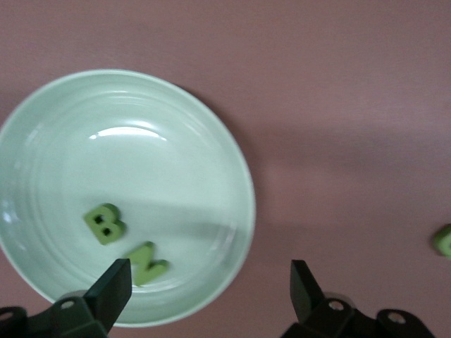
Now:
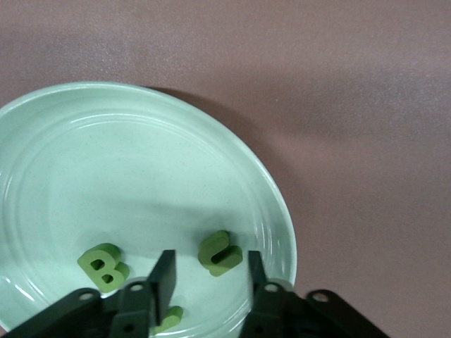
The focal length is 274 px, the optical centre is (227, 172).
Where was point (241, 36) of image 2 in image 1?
[211, 43]
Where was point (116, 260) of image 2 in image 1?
[115, 216]
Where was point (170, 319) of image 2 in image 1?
[156, 269]
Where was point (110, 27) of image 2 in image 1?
[119, 37]
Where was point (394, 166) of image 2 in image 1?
[326, 136]
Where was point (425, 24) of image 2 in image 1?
[334, 36]
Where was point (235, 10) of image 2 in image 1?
[206, 26]
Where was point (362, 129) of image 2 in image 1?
[300, 108]
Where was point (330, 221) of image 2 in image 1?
[283, 181]
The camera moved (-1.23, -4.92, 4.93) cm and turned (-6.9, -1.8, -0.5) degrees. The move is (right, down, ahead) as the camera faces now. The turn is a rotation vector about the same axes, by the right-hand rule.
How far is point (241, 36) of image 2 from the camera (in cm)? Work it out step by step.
Same point in image 1: (211, 43)
Lens distortion: small
Corrected for the turn = (211, 43) rotated by (6.9, 1.8, 0.5) degrees = (220, 0)
Shift in y = 0 − 36 = -36 px
Pixels from centre = 0 − 172 = -172 px
Depth = (focal length × move down − pixels from centre × move ahead) ÷ shift = (274 × (-4.92) − (-172) × 4.93) ÷ (-36) = (-1348.08 − (-847.96)) ÷ (-36) = -500.12 ÷ (-36) = 13.9 cm
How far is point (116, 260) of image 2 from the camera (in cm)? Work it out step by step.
Same point in image 1: (115, 216)
Lens distortion: small
Corrected for the turn = (115, 216) rotated by (6.9, 1.8, 0.5) degrees = (126, 181)
Shift in y = 181 − 260 = -79 px
Pixels from centre = 181 − 172 = 9 px
Depth = (focal length × move down − pixels from centre × move ahead) ÷ shift = (274 × (-4.92) − 9 × 4.93) ÷ (-79) = (-1348.08 − 44.37) ÷ (-79) = -1392.45 ÷ (-79) = 17.6 cm
